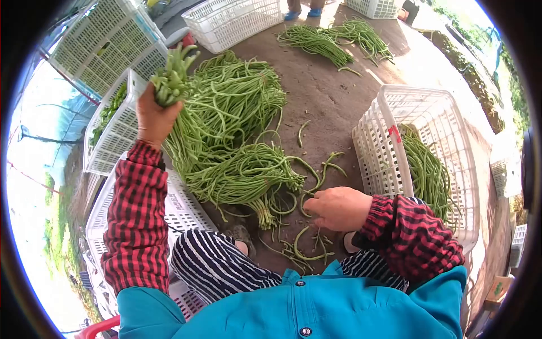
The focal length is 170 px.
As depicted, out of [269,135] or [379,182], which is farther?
[269,135]

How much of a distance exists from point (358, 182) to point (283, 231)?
365 mm

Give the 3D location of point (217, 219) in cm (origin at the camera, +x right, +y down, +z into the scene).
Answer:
(-22.0, 20.1, 67.7)

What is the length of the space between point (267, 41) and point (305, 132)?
68.7cm

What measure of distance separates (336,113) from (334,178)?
0.299m

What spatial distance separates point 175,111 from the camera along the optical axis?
236 mm

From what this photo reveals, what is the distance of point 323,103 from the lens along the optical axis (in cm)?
73.6

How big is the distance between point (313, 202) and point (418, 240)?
0.188 metres

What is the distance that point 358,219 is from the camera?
0.220 meters

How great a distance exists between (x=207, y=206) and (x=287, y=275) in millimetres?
447

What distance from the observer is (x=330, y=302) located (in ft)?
0.540

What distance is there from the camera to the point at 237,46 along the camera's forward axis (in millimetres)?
889

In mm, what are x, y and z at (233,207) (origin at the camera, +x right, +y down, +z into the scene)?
(-152, 150, 683)

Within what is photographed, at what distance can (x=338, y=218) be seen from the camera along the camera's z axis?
0.241m

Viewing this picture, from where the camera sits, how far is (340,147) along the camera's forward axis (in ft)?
2.275

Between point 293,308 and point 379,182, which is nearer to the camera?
point 293,308

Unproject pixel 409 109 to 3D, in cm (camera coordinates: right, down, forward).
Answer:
(54.1, -24.0, 48.7)

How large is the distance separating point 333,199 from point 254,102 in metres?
0.499

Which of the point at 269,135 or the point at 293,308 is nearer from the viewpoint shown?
the point at 293,308

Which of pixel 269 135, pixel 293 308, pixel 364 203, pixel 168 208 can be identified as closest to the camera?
pixel 293 308

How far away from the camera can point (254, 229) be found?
0.675 m

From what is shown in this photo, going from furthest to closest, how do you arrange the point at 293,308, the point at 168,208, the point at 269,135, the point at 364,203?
the point at 269,135, the point at 168,208, the point at 364,203, the point at 293,308

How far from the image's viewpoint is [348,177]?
2.152ft
